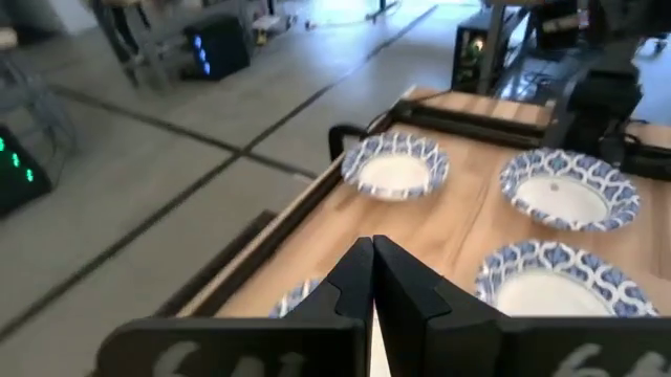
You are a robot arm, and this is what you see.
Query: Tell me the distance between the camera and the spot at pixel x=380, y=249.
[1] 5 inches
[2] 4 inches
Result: 2
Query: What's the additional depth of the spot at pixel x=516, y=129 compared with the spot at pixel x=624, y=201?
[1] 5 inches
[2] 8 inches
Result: 2
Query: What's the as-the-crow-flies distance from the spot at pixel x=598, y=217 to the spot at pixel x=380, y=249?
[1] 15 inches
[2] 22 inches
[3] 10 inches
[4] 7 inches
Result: 2
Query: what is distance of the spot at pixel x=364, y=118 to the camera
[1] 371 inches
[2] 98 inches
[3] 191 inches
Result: 2
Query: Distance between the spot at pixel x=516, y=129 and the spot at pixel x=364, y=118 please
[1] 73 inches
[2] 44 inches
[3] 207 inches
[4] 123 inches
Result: 1
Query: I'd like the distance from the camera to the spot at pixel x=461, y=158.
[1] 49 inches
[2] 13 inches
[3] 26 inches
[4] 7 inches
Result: 3
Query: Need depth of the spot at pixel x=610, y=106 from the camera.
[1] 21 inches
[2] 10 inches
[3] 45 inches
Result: 1
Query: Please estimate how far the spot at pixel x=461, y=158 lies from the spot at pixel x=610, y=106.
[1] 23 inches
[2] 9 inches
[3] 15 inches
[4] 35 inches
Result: 2
